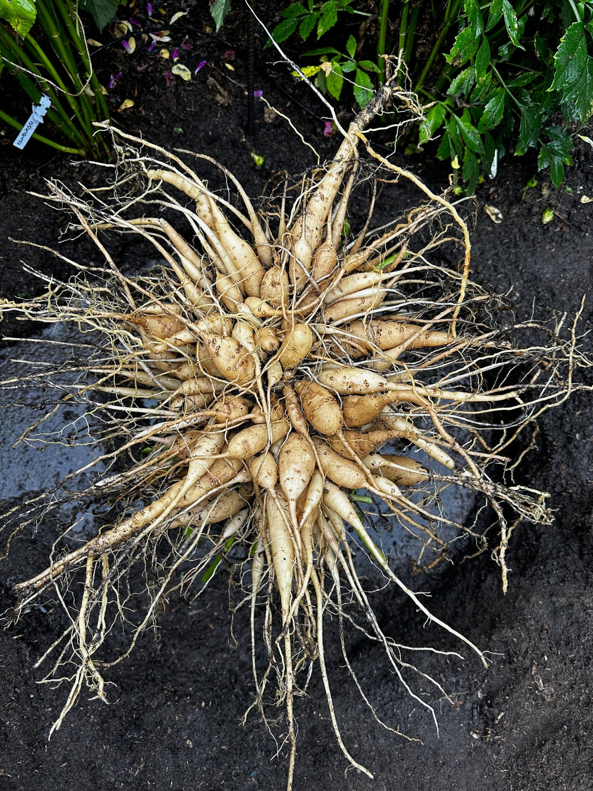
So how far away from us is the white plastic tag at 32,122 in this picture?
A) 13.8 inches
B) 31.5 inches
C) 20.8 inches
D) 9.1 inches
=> B)
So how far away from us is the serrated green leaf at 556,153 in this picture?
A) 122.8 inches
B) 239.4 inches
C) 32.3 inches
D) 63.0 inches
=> C)
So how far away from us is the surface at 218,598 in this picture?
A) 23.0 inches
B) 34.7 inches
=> B)
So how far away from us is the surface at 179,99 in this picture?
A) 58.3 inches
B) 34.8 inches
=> B)
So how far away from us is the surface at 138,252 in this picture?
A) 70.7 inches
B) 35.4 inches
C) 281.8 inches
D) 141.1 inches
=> B)
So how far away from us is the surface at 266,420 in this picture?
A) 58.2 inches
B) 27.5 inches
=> B)
